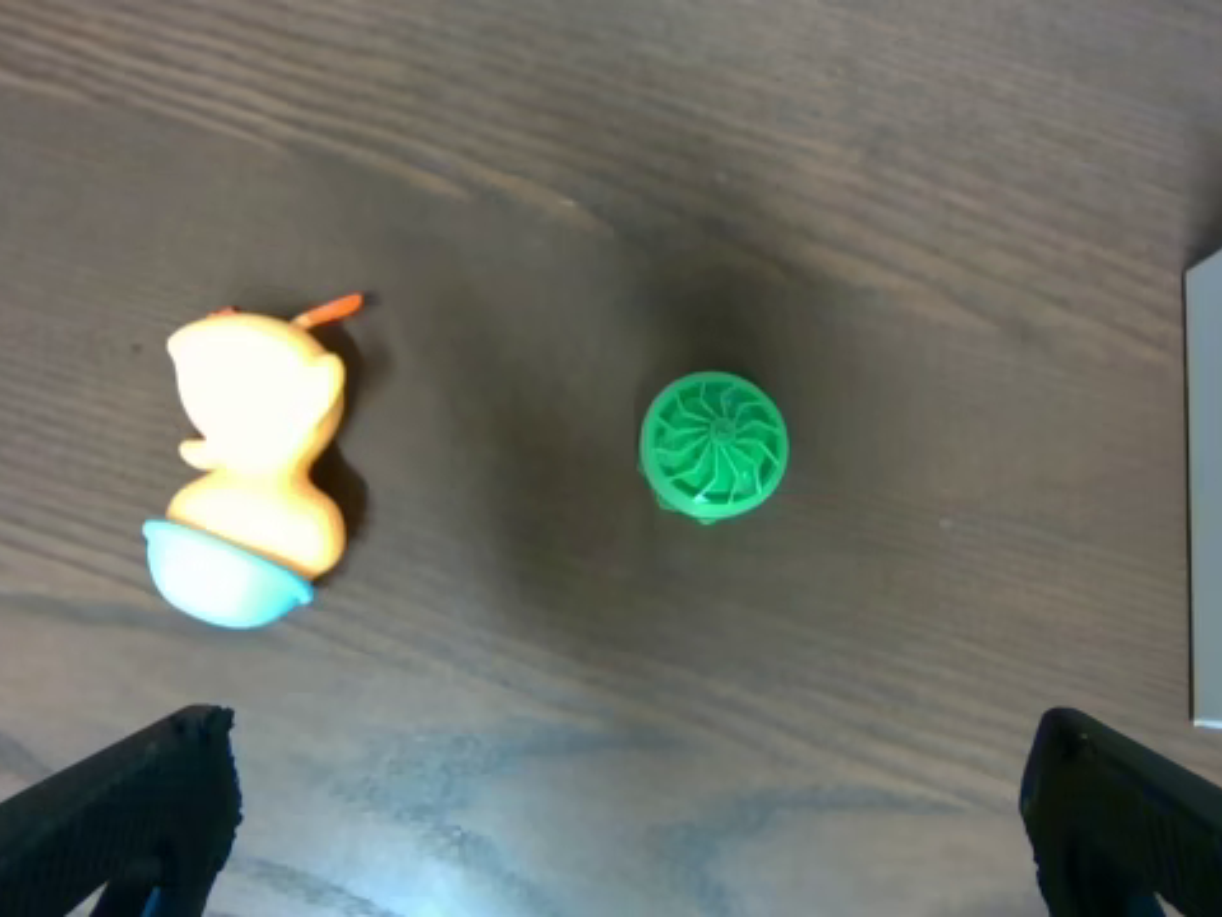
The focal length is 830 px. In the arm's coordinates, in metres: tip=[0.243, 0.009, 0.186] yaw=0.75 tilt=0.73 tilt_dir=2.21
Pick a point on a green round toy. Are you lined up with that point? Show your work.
Green round toy: at (711, 429)
Spot straight below the gripper: (561, 711)
Offset right in the image: about 0.048 m
Offset up in the image: about 0.094 m
Image right, in the arm's axes = (cos(yaw), sin(yaw)) = (cos(0.75), sin(0.75)) = (0.732, 0.682)
Image up, in the arm's axes = (-sin(yaw), cos(yaw)) = (-0.682, 0.732)
Move = offset right * image right + offset up * image up = 0.048 * (0.732, 0.682) + 0.094 * (-0.682, 0.732) = (-0.029, 0.102) m
New position = tip + move = (0.243, 0.009) + (-0.029, 0.102) = (0.214, 0.111) m
Length of the move = sqrt((-0.029)^2 + 0.102^2) = 0.106 m
Lined up (within 0.02 m)? 0.106 >= 0.02, so no
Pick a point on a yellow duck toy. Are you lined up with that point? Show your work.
Yellow duck toy: at (248, 536)
Spot straight below the gripper: (561, 711)
Offset right in the image: about -0.097 m
Offset up in the image: about 0.052 m
Image right, in the arm's axes = (cos(yaw), sin(yaw)) = (cos(0.75), sin(0.75)) = (0.732, 0.682)
Image up, in the arm's axes = (-sin(yaw), cos(yaw)) = (-0.682, 0.732)
Move = offset right * image right + offset up * image up = -0.097 * (0.732, 0.682) + 0.052 * (-0.682, 0.732) = (-0.106, -0.028) m
New position = tip + move = (0.243, 0.009) + (-0.106, -0.028) = (0.137, -0.019) m
Length of the move = sqrt((-0.106)^2 + (-0.028)^2) = 0.110 m
Lined up (within 0.02 m)? 0.110 >= 0.02, so no
